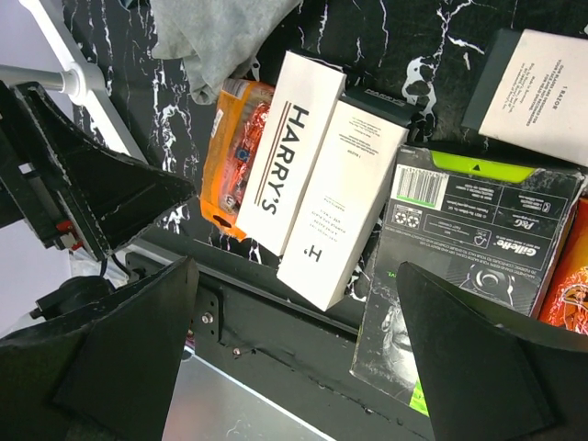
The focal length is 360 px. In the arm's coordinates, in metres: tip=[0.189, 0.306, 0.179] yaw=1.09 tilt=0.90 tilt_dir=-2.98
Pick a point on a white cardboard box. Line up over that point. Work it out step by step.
White cardboard box: pixel (347, 192)
Where the gripper would land: (396, 227)
Gap right in the image ≈ -0.046 m
Gap up in the image ≈ 0.019 m
Image right, in the arm's axes = (cos(yaw), sin(yaw)) = (cos(1.09), sin(1.09)) = (0.462, 0.887)
Image up, in the arm's axes = (-sin(yaw), cos(yaw)) = (-0.887, 0.462)
Move = gap right * image right + gap up * image up = -0.046 * (0.462, 0.887) + 0.019 * (-0.887, 0.462) = (-0.038, -0.032) m
New position = tip + move = (0.189, 0.306) + (-0.038, -0.032) = (0.151, 0.274) m
Length of the move = sqrt((-0.038)^2 + (-0.032)^2) = 0.050 m
Lined up already (within 0.02 m)? 0.050 >= 0.02, so no
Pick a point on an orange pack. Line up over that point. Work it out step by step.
Orange pack: pixel (243, 100)
Where the gripper would land: (396, 227)
Gap right in the image ≈ -0.155 m
Gap up in the image ≈ 0.096 m
Image right, in the arm's axes = (cos(yaw), sin(yaw)) = (cos(1.09), sin(1.09)) = (0.462, 0.887)
Image up, in the arm's axes = (-sin(yaw), cos(yaw)) = (-0.887, 0.462)
Move = gap right * image right + gap up * image up = -0.155 * (0.462, 0.887) + 0.096 * (-0.887, 0.462) = (-0.157, -0.093) m
New position = tip + move = (0.189, 0.306) + (-0.157, -0.093) = (0.032, 0.213) m
Length of the move = sqrt((-0.157)^2 + (-0.093)^2) = 0.182 m
Lined up already (within 0.02 m)? 0.182 >= 0.02, so no
